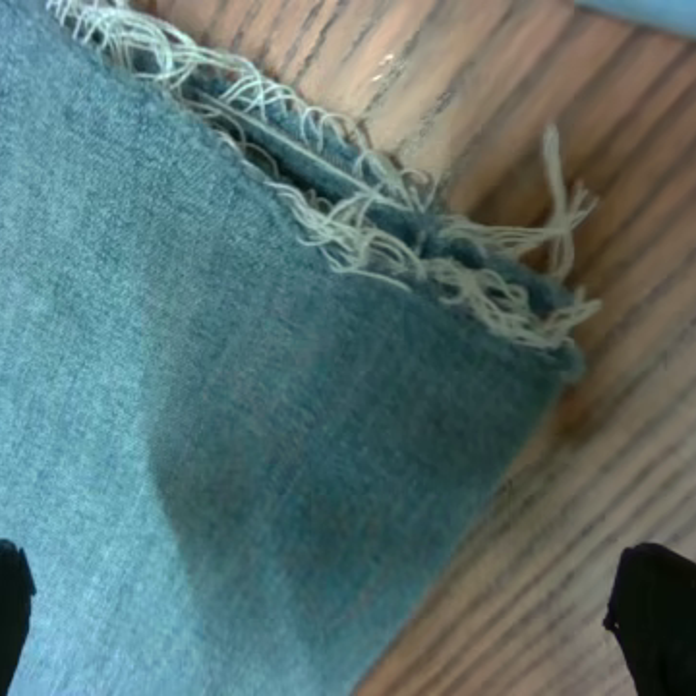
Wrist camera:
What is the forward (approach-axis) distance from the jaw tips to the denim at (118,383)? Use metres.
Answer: 0.048 m
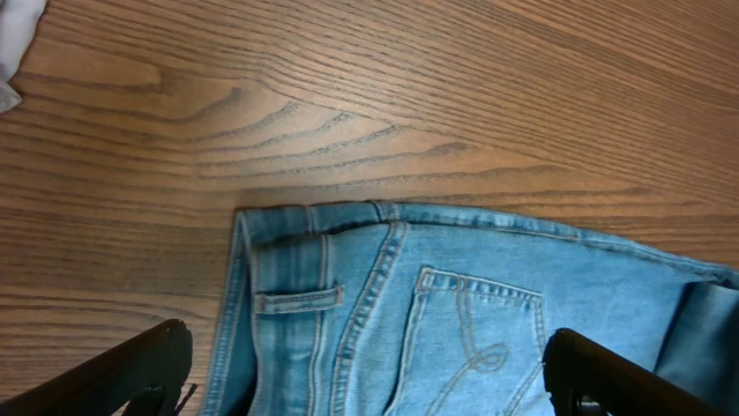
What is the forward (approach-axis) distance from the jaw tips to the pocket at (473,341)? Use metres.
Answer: 0.130 m
